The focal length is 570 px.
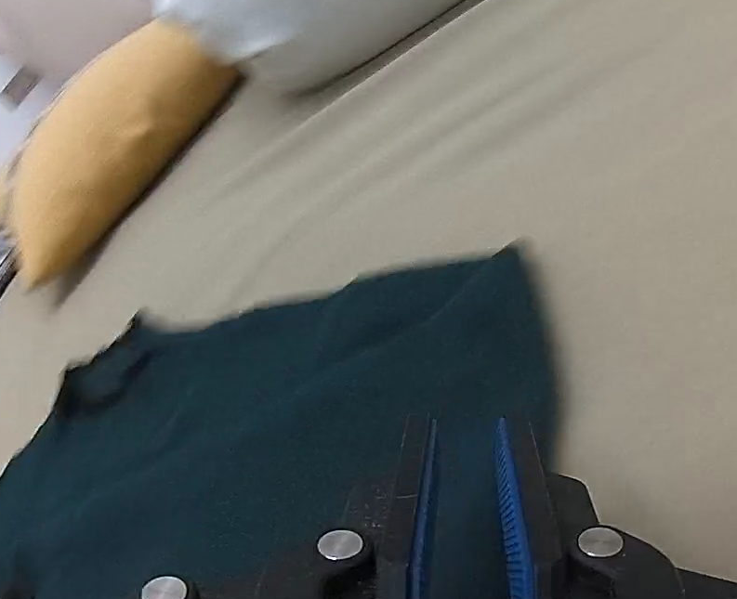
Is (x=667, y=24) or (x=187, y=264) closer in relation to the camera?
(x=667, y=24)

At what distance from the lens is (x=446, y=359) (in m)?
0.208

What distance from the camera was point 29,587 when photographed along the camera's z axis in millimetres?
292

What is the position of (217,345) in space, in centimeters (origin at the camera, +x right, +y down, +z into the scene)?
(-8.3, 2.5, 30.8)

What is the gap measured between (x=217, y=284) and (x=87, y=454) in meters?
0.140

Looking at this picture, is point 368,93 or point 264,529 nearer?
point 264,529

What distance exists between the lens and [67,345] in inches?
17.92

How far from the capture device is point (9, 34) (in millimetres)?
1562

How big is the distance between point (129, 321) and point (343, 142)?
0.656ft

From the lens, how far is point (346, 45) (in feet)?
1.330

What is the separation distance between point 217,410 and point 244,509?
0.213 ft

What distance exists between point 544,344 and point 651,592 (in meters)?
0.134

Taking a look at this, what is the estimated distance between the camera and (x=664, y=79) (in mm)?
236

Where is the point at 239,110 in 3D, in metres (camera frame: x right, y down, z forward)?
(-0.131, -0.183, 0.535)

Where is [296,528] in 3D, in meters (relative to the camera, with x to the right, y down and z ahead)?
(-0.029, 0.086, 0.204)

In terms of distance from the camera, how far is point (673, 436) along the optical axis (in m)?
0.151

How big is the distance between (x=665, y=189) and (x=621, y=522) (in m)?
0.131

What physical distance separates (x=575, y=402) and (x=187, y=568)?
7.06 inches

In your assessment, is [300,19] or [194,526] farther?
[300,19]

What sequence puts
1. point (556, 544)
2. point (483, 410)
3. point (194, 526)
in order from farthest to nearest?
1. point (194, 526)
2. point (483, 410)
3. point (556, 544)

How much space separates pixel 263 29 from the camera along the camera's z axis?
15.22 inches

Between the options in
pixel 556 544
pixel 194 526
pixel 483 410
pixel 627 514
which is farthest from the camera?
pixel 194 526

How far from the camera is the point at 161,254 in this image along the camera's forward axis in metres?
0.436
